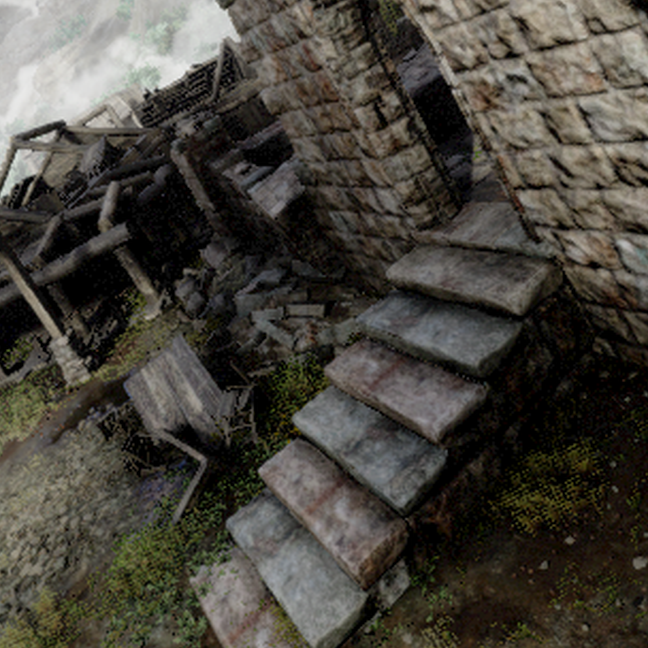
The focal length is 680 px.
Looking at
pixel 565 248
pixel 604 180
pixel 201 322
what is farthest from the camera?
pixel 201 322

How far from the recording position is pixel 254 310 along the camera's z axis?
1400 cm

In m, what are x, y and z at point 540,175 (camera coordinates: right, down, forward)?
(2.11, -1.54, 7.18)

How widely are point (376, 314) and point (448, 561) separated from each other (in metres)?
3.08

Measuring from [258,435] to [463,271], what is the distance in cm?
437

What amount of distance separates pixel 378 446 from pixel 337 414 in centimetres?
97

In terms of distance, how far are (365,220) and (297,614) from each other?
18.8 ft

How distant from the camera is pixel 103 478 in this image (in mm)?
12368

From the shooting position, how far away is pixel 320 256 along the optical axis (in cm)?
1282

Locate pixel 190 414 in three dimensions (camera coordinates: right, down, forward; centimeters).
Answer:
(-234, 148, 1194)

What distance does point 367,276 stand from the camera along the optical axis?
12432mm

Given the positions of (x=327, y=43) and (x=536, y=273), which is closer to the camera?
(x=536, y=273)

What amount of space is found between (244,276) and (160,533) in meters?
7.26

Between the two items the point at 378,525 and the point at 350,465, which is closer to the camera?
the point at 378,525

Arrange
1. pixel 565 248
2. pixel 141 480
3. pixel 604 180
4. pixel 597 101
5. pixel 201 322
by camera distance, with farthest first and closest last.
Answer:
pixel 201 322 > pixel 141 480 > pixel 565 248 > pixel 604 180 > pixel 597 101

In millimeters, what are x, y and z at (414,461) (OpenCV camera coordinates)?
(852, 1333, 7758)

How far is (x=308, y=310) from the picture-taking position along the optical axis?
1276 centimetres

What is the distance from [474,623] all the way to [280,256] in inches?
335

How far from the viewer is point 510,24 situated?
605 cm

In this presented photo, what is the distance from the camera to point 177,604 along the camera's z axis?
29.4 ft

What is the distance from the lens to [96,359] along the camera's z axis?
1731 cm

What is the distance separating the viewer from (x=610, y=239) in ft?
23.2

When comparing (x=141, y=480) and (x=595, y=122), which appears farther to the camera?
(x=141, y=480)
